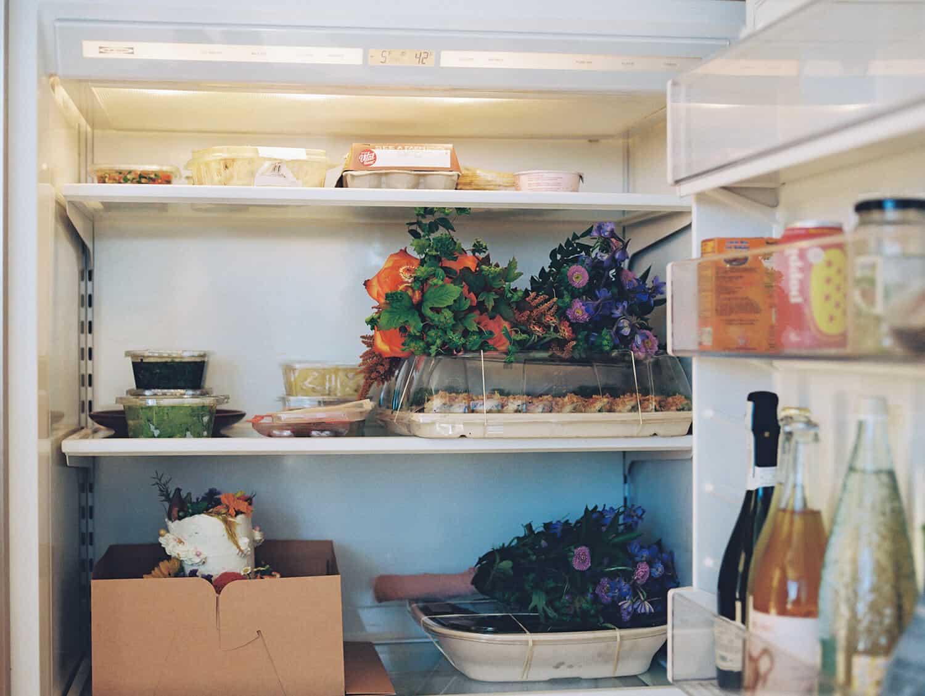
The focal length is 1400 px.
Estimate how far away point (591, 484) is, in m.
2.03
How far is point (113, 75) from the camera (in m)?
1.64
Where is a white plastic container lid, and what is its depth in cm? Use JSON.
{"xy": [257, 153], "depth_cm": 170.9}
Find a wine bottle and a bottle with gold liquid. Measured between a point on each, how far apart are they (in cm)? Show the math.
Wine bottle: at (745, 536), depth ≈ 152.7 cm
Bottle with gold liquid: at (789, 577), depth ≈ 136.1 cm
Difference in the image plane ≈ 2.1 cm
Depth difference = 152.7 - 136.1 = 16.6 cm
Straight-line distance = sqrt(difference in the image plane^2 + depth difference^2) = sqrt(2.1^2 + 16.6^2) = 16.7 cm
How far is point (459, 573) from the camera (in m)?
1.99
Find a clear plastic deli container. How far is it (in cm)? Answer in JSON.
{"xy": [542, 396], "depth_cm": 171.6}
